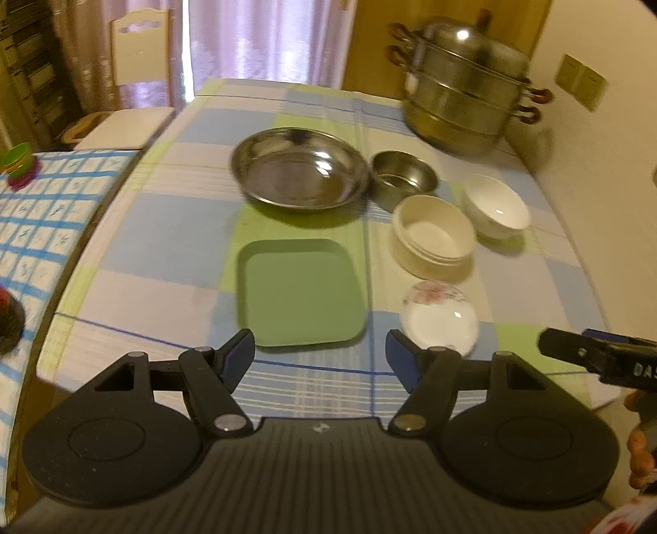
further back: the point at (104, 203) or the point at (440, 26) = point at (104, 203)
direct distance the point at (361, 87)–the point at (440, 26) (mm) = 322
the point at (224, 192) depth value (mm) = 442
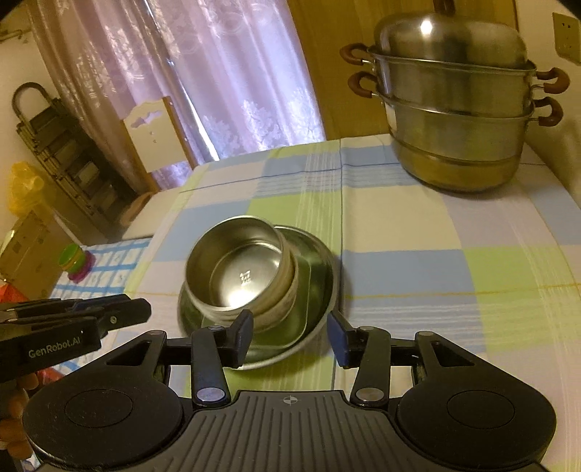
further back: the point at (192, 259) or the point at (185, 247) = point at (185, 247)
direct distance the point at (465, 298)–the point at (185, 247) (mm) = 460
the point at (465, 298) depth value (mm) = 274
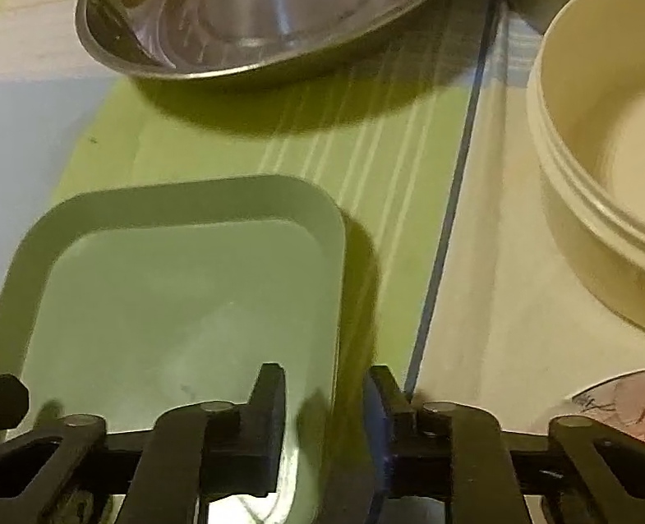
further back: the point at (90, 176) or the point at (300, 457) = point at (90, 176)
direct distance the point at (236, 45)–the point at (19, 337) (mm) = 165
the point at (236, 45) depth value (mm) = 279
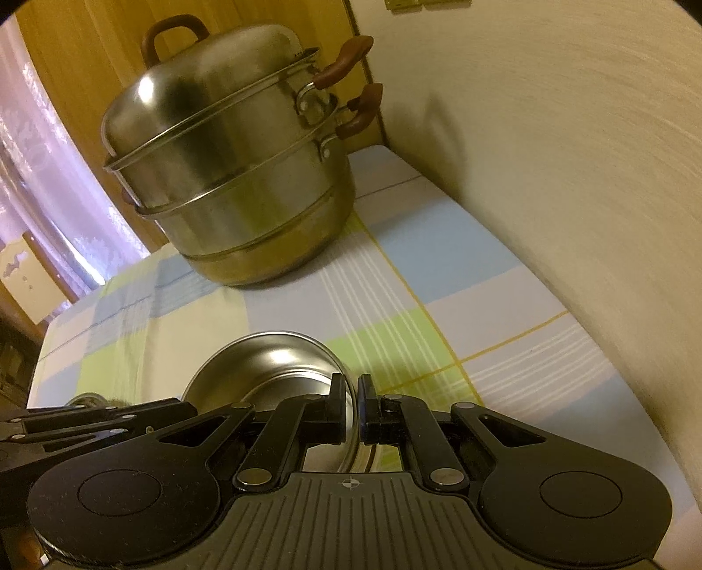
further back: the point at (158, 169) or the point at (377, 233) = point at (377, 233)
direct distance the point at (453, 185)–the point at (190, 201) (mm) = 326
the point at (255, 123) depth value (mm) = 255
